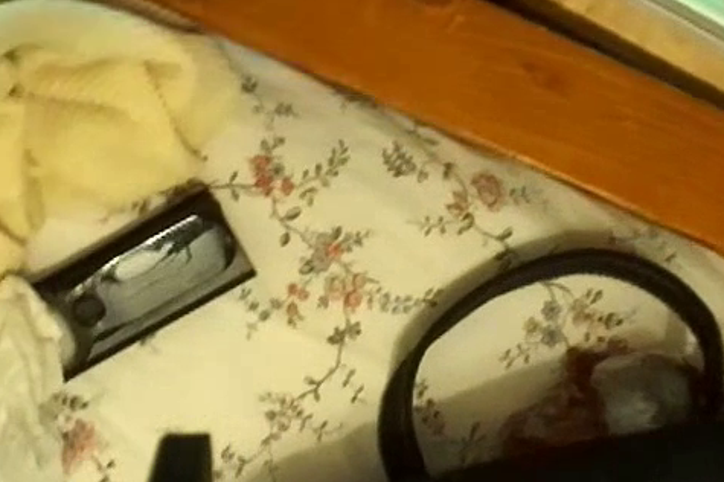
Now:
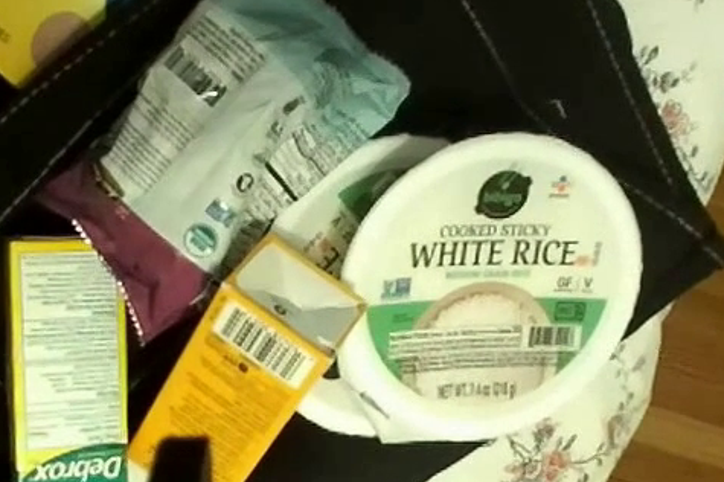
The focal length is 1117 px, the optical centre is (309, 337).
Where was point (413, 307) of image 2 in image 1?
out of view
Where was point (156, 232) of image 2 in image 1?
out of view
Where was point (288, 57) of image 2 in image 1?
out of view
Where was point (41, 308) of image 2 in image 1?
out of view
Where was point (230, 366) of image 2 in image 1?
out of view
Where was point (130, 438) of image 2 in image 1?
out of view
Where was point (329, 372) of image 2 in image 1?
out of view
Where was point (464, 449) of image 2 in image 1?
out of view
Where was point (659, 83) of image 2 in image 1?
out of view
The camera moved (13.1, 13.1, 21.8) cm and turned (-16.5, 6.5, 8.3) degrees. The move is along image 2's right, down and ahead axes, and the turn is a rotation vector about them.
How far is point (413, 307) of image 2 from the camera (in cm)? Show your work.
In image 1: out of view, so can't triangulate
Depth ≈ 46.5 cm
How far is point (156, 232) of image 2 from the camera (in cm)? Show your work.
In image 1: out of view, so can't triangulate
Depth ≈ 42.2 cm
